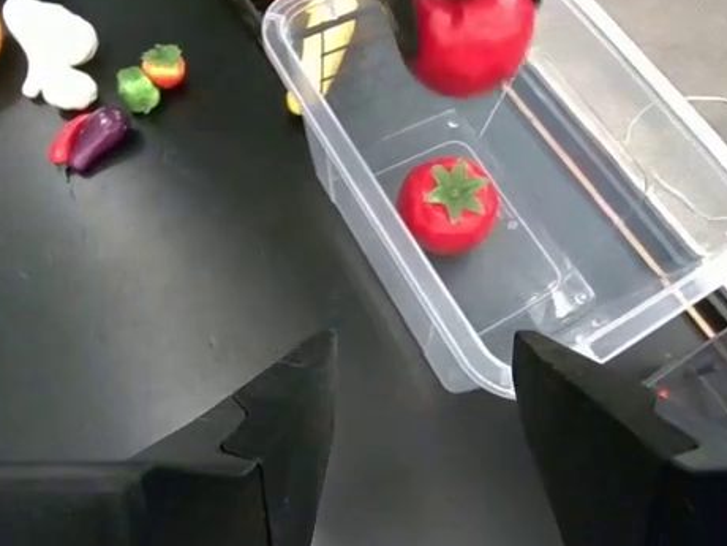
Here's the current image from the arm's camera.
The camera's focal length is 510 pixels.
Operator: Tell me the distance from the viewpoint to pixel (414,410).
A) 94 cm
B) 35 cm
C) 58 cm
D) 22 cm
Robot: B
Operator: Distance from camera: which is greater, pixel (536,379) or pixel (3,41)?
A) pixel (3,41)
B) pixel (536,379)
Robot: A
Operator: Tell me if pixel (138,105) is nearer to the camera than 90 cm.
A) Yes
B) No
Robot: A
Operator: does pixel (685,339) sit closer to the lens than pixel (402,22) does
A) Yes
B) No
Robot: B
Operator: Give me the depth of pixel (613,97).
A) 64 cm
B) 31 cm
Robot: B
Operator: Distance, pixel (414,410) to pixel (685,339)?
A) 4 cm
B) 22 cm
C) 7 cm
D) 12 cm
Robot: B
